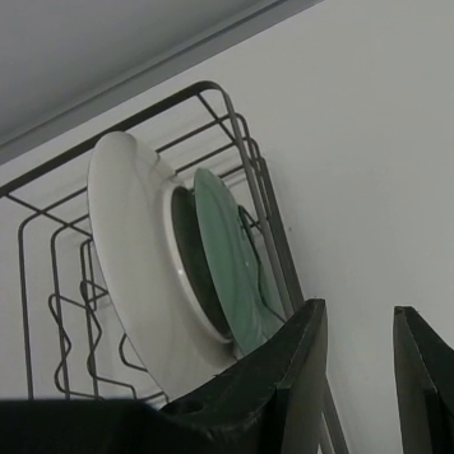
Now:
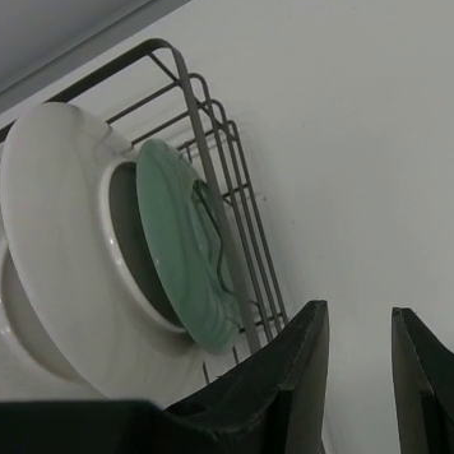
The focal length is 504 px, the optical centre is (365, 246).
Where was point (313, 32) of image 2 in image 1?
[338, 81]
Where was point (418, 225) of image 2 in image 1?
[437, 253]
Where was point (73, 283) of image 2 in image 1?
[143, 288]
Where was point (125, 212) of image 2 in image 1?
[182, 230]
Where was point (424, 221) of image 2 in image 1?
[441, 249]
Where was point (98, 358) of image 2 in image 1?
[161, 359]
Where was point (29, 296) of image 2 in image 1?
[111, 296]
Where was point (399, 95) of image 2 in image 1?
[418, 137]
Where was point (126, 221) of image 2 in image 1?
[184, 237]
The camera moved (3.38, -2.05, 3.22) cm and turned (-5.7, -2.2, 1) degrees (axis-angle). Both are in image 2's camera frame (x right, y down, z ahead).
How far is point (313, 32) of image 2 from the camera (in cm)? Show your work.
In image 1: (338, 81)
Lens distortion: small
With the camera's turn undone = (338, 81) rotated by (5.7, 2.2, -1) degrees = (353, 24)
Disparity in x = 353 − 313 = 40 px
Pixels from centre = 353 − 365 = -12 px
Depth = (focal length × move right − pixels from centre × move ahead) ÷ disparity = (504 × 3.38 − (-12) × 3.22) ÷ 40 = (1703.52 − (-38.64)) ÷ 40 = 1742.16 ÷ 40 = 43.6 cm
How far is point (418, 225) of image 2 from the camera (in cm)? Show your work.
In image 1: (437, 253)
Lens distortion: small
With the camera's turn undone = (437, 253) rotated by (5.7, 2.2, -1) degrees = (457, 201)
Disparity in x = 457 − 418 = 39 px
Pixels from centre = 457 − 365 = 92 px
Depth = (focal length × move right − pixels from centre × move ahead) ÷ disparity = (504 × 3.38 − 92 × 3.22) ÷ 39 = (1703.52 − 296.24) ÷ 39 = 1407.28 ÷ 39 = 36.1 cm
